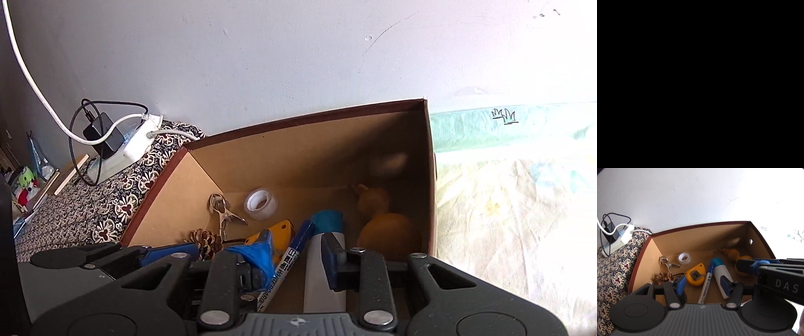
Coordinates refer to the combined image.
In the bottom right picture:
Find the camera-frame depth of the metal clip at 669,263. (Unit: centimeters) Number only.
31.3
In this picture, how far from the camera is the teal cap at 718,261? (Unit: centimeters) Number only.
28.1
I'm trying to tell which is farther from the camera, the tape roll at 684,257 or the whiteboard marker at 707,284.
tape roll
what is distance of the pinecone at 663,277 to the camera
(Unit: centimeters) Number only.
24.8
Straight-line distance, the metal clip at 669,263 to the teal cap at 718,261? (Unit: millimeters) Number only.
164
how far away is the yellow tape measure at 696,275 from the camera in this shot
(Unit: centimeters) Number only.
26.1
